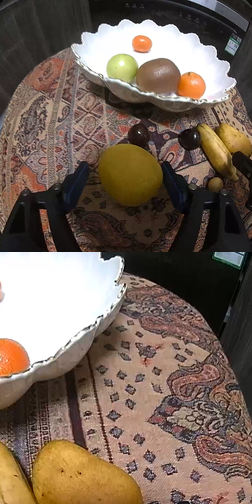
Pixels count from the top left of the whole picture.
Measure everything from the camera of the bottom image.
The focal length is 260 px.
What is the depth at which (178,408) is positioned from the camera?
21.2 centimetres

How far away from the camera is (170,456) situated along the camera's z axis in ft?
0.594

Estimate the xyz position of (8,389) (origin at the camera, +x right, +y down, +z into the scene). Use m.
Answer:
(-0.068, 0.005, 0.139)

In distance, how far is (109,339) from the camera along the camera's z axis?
0.858ft

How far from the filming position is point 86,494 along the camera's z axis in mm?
124

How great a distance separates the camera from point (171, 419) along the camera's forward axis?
204 mm

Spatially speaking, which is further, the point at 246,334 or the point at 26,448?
the point at 246,334

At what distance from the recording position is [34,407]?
199 millimetres

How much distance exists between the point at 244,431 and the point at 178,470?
84mm

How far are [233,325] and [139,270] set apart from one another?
0.181 metres

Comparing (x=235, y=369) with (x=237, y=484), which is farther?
(x=235, y=369)

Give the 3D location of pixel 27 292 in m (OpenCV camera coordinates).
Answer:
(-0.117, -0.112, 0.297)

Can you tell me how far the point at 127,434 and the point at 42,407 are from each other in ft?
0.235

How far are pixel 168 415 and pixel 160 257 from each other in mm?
292

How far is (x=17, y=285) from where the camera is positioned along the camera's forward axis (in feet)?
0.987

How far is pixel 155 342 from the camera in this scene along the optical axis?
0.871 ft

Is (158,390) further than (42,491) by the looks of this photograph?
Yes
